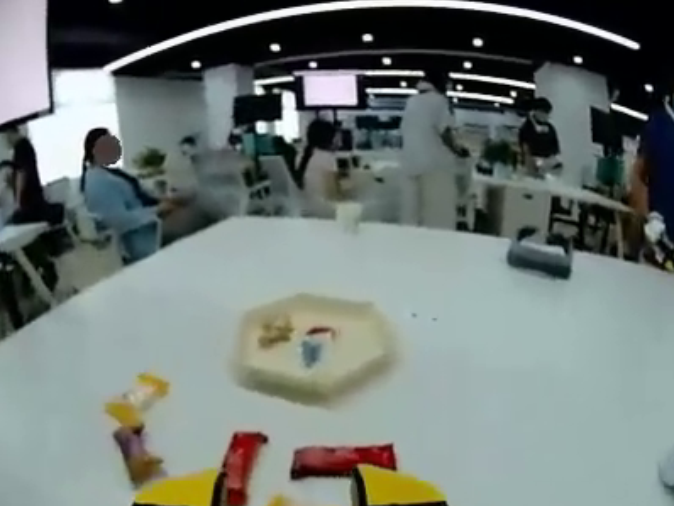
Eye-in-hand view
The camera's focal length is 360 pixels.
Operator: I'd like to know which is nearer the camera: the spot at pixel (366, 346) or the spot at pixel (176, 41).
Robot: the spot at pixel (366, 346)
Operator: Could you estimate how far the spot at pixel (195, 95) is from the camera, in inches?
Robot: approximately 227.6 in
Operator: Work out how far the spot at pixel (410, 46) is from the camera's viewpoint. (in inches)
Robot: approximately 203.3 in
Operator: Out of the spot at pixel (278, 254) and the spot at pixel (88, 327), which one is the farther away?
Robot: the spot at pixel (278, 254)
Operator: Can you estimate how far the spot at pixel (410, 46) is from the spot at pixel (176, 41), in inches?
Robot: approximately 140.6 in
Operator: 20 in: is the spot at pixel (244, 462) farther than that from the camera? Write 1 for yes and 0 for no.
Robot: 0
